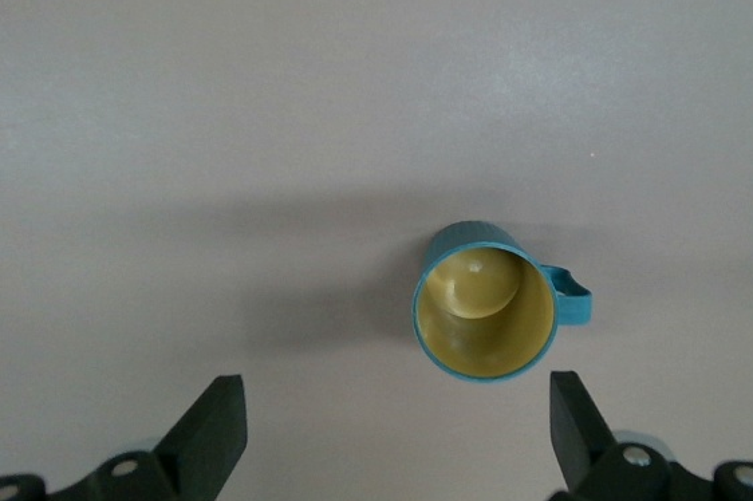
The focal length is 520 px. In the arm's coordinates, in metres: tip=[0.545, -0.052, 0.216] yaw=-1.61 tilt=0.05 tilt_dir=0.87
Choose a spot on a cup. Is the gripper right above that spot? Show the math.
Cup: pixel (483, 302)
Going straight down, the gripper lands at: (424, 250)
Offset right in the picture ≈ 0.043 m
Offset up in the picture ≈ -0.038 m
Picture right, in the arm's axes = (cos(yaw), sin(yaw)) = (cos(-1.61), sin(-1.61)) = (-0.039, -0.999)
Picture up, in the arm's axes = (-sin(yaw), cos(yaw)) = (0.999, -0.039)
Move = offset right × picture right + offset up × picture up = 0.043 × (-0.039, -0.999) + (-0.038) × (0.999, -0.039) = (-0.040, -0.041) m
Target = tip + move = (0.545, -0.052) + (-0.040, -0.041) = (0.505, -0.093) m
Length of the move = √((-0.040)² + (-0.041)²) = 0.057 m
Lined up (within 0.02 m)? 0.057 ≥ 0.02, so no
